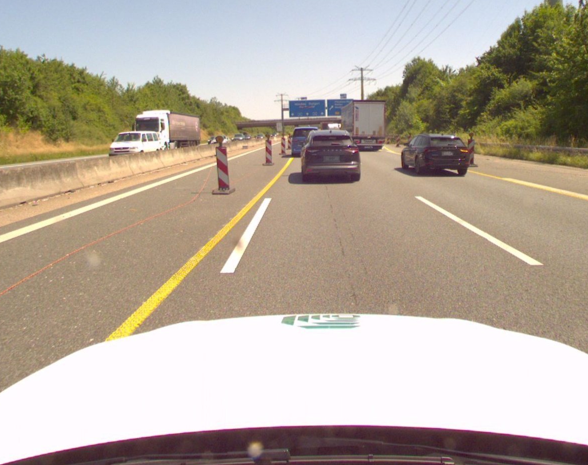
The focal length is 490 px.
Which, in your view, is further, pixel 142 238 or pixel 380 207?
pixel 380 207

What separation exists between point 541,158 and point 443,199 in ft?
51.8

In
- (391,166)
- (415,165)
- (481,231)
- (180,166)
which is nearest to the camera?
(481,231)

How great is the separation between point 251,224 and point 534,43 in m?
42.4

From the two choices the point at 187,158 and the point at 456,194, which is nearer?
the point at 456,194

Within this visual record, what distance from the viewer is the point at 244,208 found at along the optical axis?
395 inches

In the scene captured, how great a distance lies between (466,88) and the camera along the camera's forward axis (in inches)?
1962

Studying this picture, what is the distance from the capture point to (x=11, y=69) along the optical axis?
47627mm

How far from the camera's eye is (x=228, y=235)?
7.58 metres

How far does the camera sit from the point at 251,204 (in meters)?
10.5

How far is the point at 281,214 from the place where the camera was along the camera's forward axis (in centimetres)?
917

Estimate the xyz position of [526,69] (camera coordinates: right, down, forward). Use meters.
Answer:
(21.66, -14.71, 42.06)

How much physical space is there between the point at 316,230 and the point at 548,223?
3869 millimetres

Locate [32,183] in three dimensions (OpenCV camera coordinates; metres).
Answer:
(-6.24, -1.20, 11.92)

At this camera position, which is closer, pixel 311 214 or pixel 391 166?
pixel 311 214

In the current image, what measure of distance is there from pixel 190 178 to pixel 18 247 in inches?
388

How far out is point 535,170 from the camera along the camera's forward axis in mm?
18502

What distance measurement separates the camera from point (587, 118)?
85.2ft

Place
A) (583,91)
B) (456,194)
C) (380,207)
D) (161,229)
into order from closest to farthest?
1. (161,229)
2. (380,207)
3. (456,194)
4. (583,91)

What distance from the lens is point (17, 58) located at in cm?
5346

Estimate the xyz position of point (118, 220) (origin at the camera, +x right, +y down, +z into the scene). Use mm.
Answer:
(-3085, -249, 8859)

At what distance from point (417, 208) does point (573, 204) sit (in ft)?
10.9

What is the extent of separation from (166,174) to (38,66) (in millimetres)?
52198
